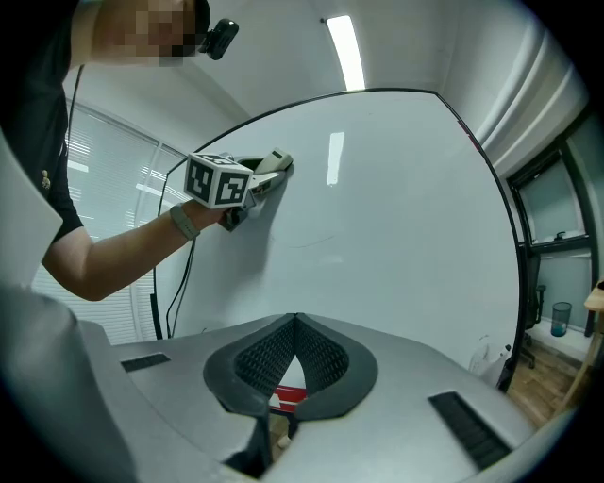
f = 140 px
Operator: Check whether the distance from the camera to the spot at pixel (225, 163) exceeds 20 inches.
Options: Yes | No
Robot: No
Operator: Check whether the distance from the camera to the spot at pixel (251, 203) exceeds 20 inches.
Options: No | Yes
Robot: No
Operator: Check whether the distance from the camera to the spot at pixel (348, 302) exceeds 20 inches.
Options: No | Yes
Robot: No
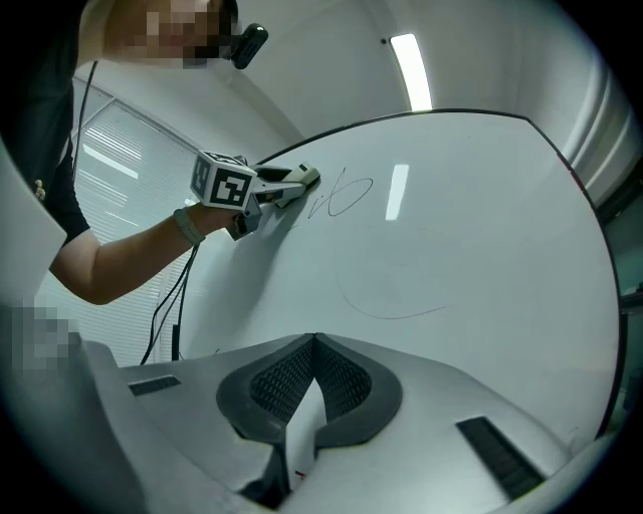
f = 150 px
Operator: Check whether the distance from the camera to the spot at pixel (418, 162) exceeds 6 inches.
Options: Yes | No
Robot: Yes
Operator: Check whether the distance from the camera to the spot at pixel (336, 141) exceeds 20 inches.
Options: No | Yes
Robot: No
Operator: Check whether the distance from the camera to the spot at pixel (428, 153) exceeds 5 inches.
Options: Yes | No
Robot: Yes
